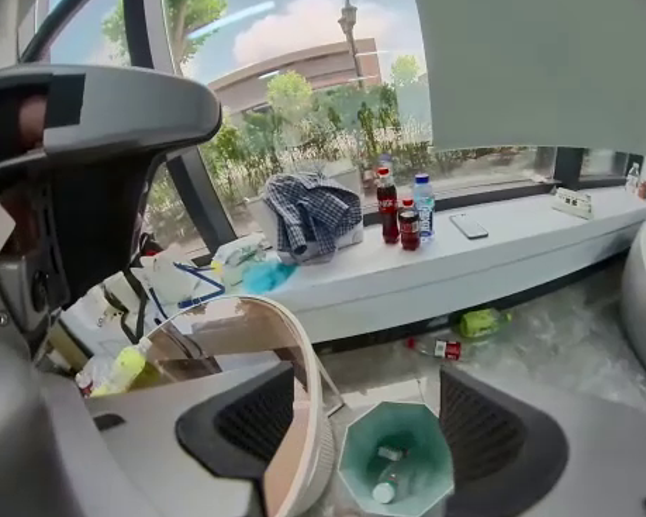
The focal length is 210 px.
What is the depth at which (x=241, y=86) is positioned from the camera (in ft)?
1.97

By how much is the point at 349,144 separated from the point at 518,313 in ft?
3.12

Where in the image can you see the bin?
[396, 458]

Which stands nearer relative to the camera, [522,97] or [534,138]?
[522,97]

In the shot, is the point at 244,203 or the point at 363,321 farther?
the point at 244,203

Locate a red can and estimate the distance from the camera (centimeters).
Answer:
(441,350), 62.2 centimeters

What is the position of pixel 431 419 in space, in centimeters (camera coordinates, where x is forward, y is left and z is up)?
(32.5, -20.4, -32.6)

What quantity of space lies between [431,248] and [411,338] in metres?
0.36

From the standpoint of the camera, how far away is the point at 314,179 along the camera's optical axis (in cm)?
59.2

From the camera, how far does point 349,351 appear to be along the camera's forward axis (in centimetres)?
77.5

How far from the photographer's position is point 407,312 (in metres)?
0.64

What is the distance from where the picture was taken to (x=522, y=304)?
629 mm

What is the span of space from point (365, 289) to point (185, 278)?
0.62 metres

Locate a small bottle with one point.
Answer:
[387, 489]

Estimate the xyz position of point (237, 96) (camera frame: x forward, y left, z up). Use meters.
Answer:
(0.621, 0.316, 0.552)

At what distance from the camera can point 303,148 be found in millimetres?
742

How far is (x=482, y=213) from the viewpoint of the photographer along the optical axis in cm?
64.7

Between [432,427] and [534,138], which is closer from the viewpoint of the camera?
[432,427]

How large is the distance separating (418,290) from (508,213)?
0.49 metres

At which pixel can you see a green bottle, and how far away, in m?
(479, 323), 0.605 m

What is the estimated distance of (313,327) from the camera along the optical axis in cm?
68.3
